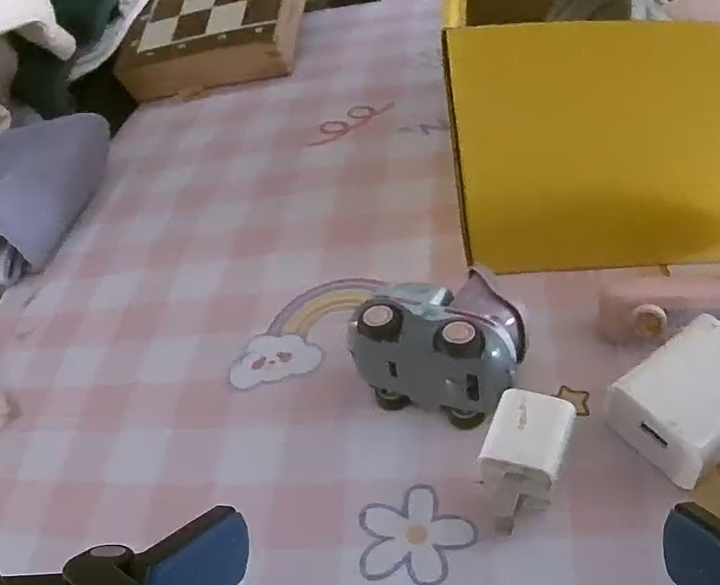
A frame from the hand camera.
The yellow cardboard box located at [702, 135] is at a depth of 222 millimeters.
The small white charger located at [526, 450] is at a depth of 191 millimeters.
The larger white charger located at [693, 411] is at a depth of 188 millimeters.
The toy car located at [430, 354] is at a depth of 216 millimeters.
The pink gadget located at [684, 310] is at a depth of 227 millimeters.
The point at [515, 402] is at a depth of 204 millimeters.
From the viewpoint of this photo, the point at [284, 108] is 455 millimeters away.
